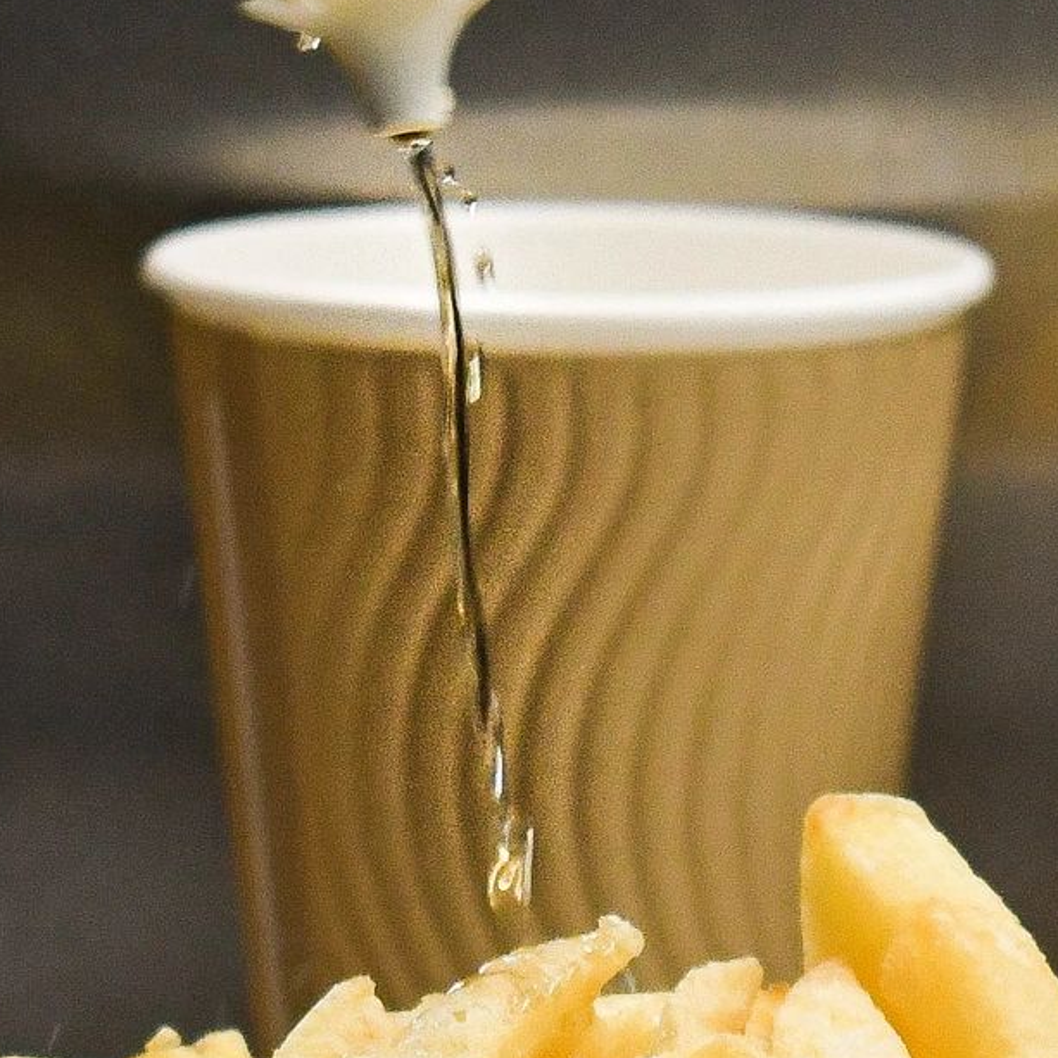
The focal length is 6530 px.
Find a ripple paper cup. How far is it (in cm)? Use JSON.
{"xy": [599, 537], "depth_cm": 76.1}
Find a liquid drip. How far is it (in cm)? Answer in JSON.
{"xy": [466, 537], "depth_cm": 60.3}
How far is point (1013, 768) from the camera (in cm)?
84.6
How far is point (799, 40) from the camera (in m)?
0.839
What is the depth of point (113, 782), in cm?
85.3
